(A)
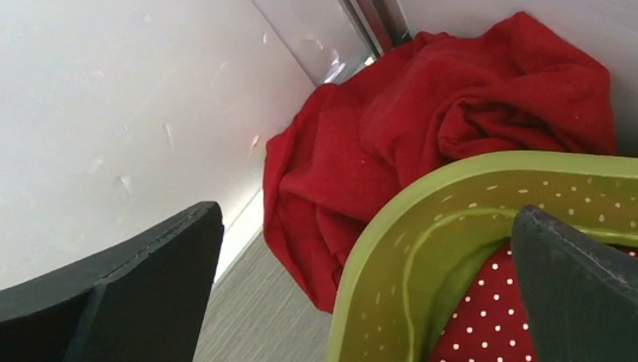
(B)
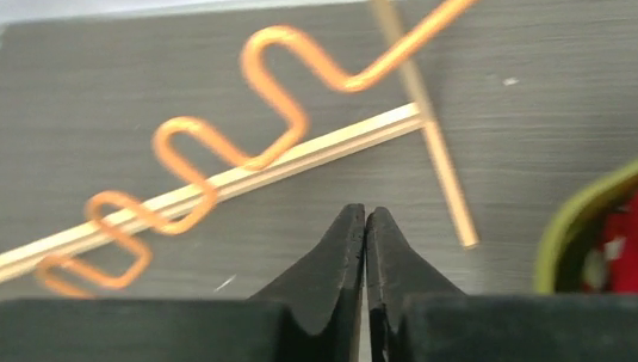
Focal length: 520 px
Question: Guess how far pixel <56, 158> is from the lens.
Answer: 677 mm

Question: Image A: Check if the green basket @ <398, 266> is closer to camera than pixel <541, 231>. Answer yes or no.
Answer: no

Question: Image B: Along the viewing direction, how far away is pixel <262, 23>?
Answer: 627 mm

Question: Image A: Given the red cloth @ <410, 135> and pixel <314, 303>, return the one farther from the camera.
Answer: pixel <314, 303>

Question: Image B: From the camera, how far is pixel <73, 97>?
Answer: 698 mm

